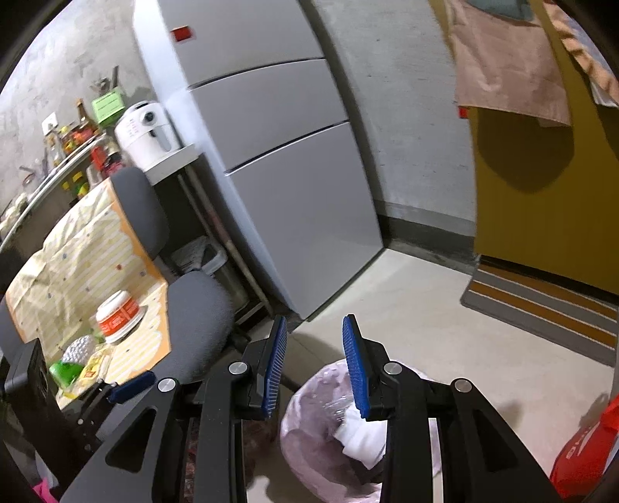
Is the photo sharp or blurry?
Mostly sharp
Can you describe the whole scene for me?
The camera looks down at a tilt into a room with a pale floor and plain grey walls. A dark grey chair with a patterned cloth over it holds a jar with a red label and a few other items, and behind it are a crowded shelf, a white appliance and a grey fridge. On the right, fabric hangs against a brown surface above a striped mat, and a bin with a light plastic liner sits near the black gripper.
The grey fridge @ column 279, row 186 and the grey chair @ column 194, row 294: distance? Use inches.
16.0
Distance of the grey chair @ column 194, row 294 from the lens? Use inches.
16.2
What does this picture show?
A gripper with blue-tipped fingers is held over a lined bin in a room with a tall grey fridge, a cloth-draped chair and a mat by a brown door or panel.
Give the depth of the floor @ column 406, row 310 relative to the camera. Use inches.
31.1
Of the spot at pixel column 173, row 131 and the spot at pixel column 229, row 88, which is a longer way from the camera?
spot at pixel column 173, row 131
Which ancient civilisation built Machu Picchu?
The Inca
